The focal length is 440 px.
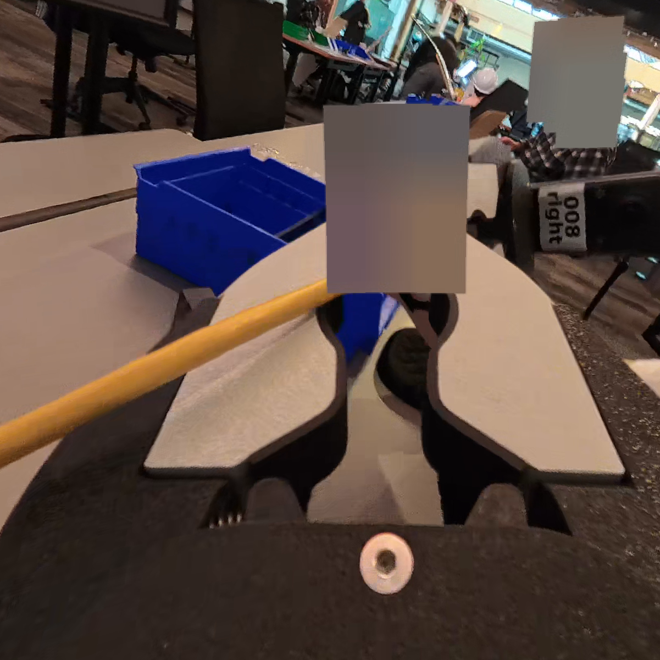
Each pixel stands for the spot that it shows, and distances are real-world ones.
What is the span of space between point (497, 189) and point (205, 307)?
16.8cm

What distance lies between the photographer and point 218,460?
0.07 metres

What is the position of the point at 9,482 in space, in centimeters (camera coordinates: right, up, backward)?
(-18.1, -8.2, -30.6)

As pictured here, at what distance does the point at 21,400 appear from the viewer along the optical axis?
347mm

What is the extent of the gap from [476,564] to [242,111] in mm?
1483

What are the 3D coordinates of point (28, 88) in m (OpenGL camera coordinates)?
(-1.732, 1.438, -2.649)

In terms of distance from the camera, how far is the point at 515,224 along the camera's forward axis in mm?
218

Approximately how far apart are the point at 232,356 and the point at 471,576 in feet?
0.17

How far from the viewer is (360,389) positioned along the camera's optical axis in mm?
459

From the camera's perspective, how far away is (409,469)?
0.40 metres

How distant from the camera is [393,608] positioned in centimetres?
5.1

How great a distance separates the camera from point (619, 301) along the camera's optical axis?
10.481ft

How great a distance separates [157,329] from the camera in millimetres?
435

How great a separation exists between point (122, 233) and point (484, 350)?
539 millimetres

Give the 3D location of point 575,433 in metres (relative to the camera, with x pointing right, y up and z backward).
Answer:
(0.038, -0.015, -0.067)

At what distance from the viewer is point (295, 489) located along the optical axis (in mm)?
79
